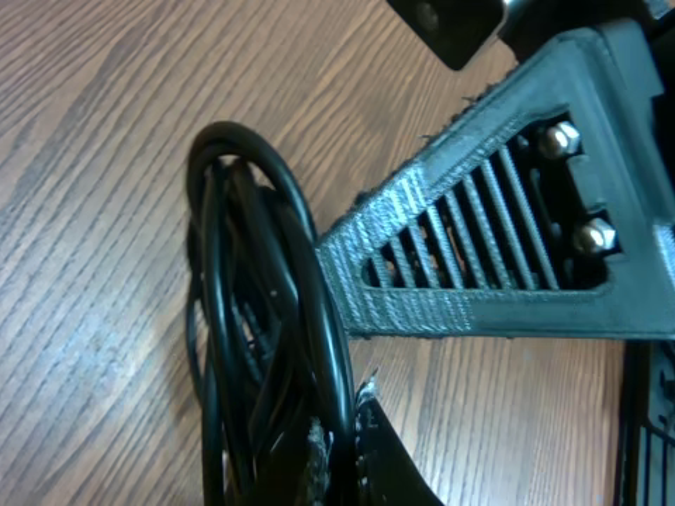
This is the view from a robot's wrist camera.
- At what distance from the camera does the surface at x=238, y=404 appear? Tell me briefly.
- Looks like 101 millimetres.
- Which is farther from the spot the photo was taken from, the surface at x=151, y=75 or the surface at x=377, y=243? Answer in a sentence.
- The surface at x=151, y=75 is deeper.
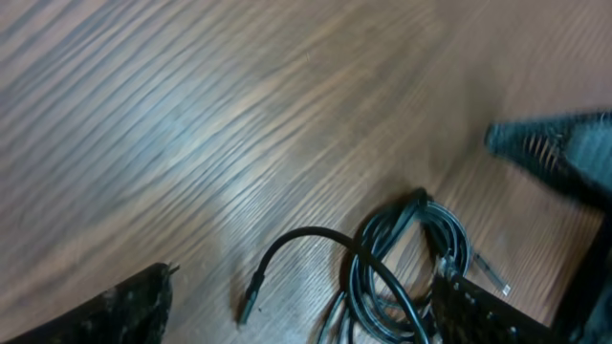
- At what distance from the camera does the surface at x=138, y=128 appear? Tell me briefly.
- Looks like 194 millimetres.
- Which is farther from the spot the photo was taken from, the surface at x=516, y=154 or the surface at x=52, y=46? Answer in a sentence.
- The surface at x=516, y=154 is deeper.
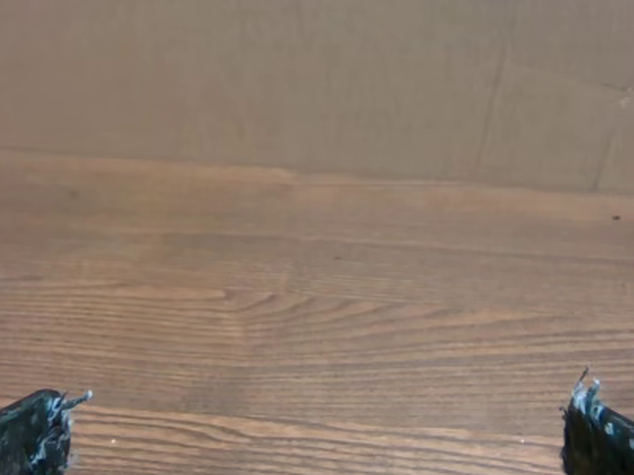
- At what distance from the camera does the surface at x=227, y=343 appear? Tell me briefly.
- Looks like 355 millimetres.
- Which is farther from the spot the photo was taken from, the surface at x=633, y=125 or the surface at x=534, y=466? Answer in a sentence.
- The surface at x=633, y=125 is deeper.
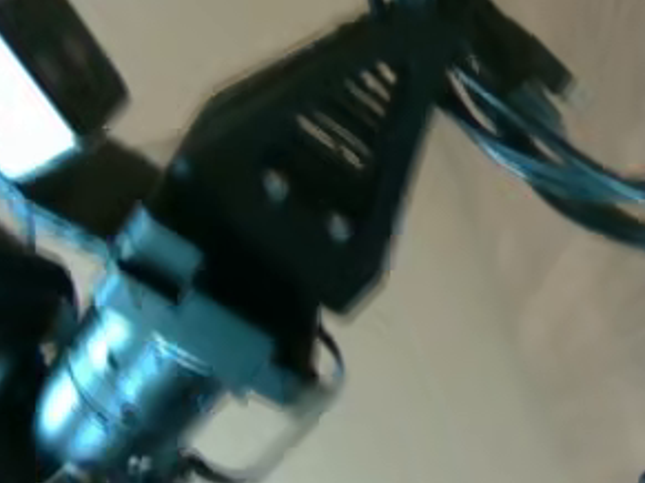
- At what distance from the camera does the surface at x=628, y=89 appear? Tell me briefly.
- Looks like 396 millimetres.
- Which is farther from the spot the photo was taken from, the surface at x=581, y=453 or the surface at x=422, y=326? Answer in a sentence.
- The surface at x=422, y=326 is deeper.
